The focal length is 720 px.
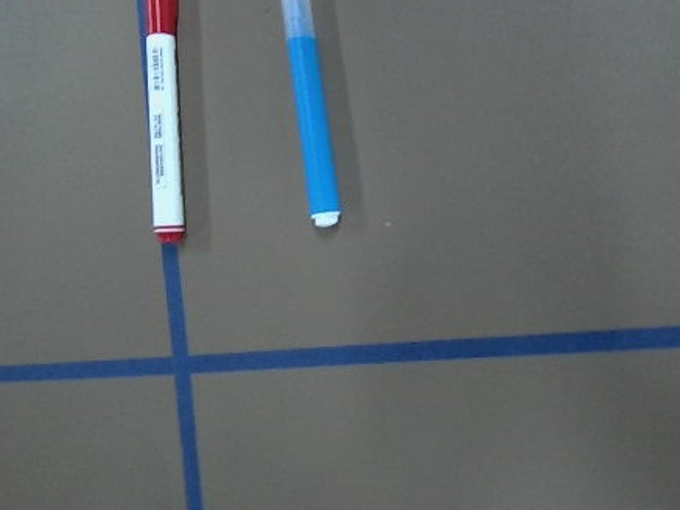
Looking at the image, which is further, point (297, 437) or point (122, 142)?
point (122, 142)

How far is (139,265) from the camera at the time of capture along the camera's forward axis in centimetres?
41.3

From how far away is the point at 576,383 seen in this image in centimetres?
33.0

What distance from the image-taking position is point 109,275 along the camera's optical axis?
421 mm

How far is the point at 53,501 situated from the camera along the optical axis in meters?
0.438

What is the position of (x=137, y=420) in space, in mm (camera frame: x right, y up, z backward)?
(-112, -92, -416)

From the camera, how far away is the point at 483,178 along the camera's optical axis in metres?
0.342

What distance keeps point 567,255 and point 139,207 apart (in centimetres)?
23.5

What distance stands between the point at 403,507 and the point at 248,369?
0.351 ft

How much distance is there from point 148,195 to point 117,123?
4.6 centimetres

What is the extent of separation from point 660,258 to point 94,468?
32.7 cm

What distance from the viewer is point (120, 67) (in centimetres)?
41.5

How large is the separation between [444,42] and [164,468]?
0.274 m

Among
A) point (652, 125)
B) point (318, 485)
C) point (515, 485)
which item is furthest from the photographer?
point (318, 485)

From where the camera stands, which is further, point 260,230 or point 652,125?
point 260,230

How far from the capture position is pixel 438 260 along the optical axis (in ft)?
1.154

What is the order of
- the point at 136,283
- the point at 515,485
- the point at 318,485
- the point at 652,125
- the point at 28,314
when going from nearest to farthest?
the point at 652,125
the point at 515,485
the point at 318,485
the point at 136,283
the point at 28,314

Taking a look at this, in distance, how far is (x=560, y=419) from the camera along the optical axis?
33.3 centimetres

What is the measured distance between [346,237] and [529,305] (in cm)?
9.8

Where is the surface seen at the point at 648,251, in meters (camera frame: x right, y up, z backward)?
(0.140, 0.002, -0.316)

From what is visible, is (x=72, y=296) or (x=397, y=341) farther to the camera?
(x=72, y=296)

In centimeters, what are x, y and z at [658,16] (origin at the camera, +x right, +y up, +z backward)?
(14.5, 10.9, -31.1)

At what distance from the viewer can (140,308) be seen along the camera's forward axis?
1.357ft
